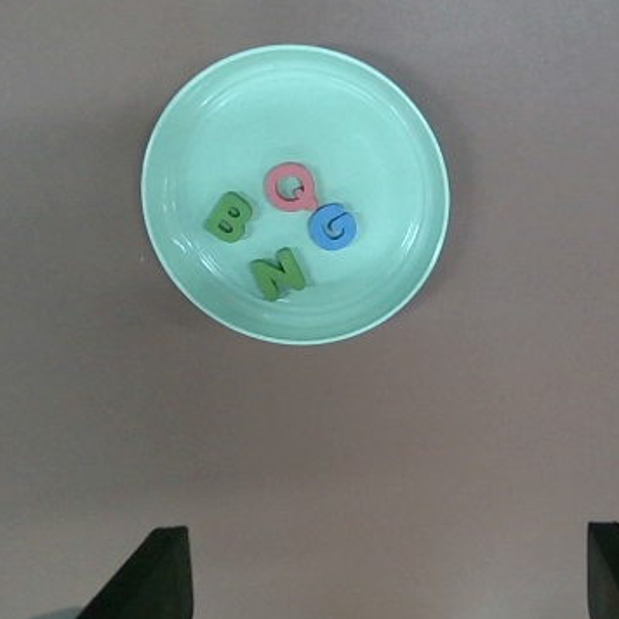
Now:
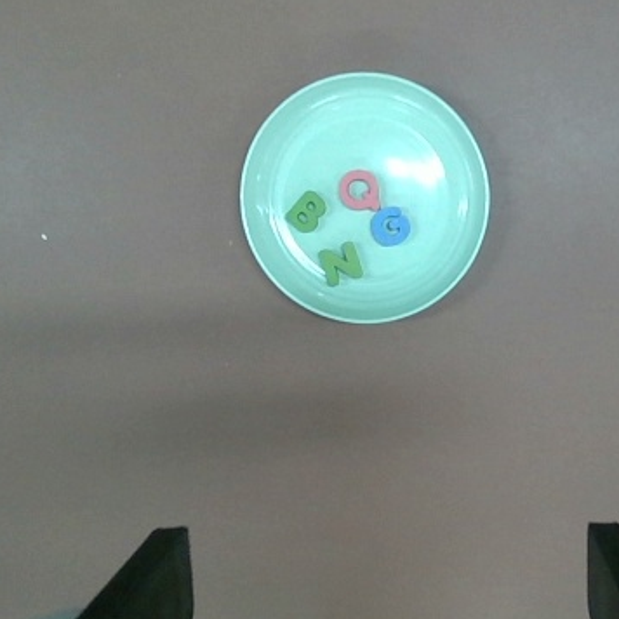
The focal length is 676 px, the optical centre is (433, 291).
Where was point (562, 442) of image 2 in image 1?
[543, 439]
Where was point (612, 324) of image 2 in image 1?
[595, 313]
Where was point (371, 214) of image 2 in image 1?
[308, 214]
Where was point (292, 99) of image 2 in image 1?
[192, 84]
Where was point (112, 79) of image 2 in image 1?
out of view
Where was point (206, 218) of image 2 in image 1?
[106, 232]
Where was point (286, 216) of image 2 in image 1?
[203, 225]
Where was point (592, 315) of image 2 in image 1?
[572, 306]
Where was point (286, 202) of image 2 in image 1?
[201, 208]
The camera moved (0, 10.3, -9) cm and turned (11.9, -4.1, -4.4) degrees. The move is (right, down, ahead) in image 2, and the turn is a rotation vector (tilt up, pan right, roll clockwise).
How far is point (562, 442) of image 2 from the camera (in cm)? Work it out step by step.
Same point in image 1: (543, 439)
Lens distortion: small
With the camera's turn undone = (543, 439) rotated by (-11.9, 4.1, 4.4) degrees = (585, 610)
Disparity in y = 610 - 442 = 168 px
Pixels from centre = 610 - 291 = 319 px
Depth = (focal length * move down - pixels from centre * move ahead) / disparity = (676 * 10.3 - 319 * (-9)) / 168 = (6962.8 - (-2871)) / 168 = 9833.8 / 168 = 58.5 cm
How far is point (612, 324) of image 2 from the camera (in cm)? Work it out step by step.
Same point in image 1: (595, 313)
Lens distortion: small
With the camera's turn undone = (595, 313) rotated by (-11.9, 4.1, 4.4) degrees = (645, 474)
Disparity in y = 474 - 324 = 150 px
Pixels from centre = 474 - 291 = 183 px
Depth = (focal length * move down - pixels from centre * move ahead) / disparity = (676 * 10.3 - 183 * (-9)) / 150 = (6962.8 - (-1647)) / 150 = 8609.8 / 150 = 57.4 cm
